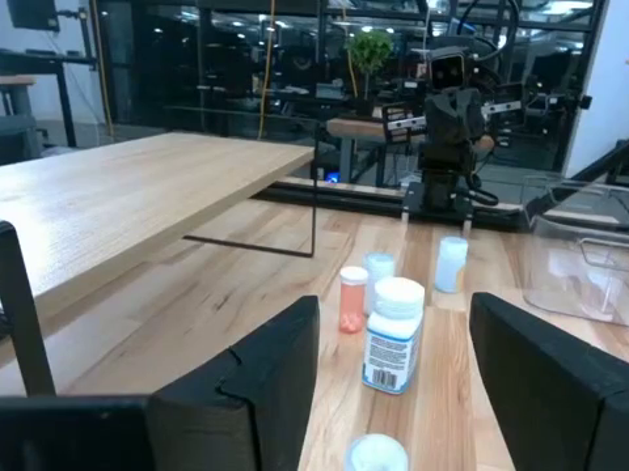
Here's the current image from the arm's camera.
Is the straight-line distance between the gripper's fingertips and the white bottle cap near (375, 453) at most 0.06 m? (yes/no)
no
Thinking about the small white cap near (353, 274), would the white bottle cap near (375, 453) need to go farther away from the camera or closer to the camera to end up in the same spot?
farther
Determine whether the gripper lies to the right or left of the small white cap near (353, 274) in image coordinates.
right
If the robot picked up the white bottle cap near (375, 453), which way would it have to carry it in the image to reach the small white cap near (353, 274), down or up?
up
